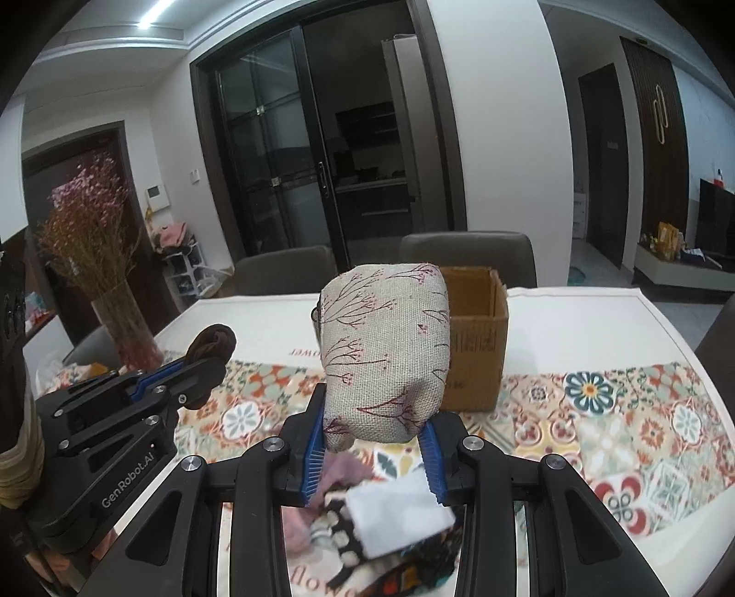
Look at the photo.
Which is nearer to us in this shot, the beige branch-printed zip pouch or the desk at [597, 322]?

The beige branch-printed zip pouch.

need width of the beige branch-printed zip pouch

5.3 cm.

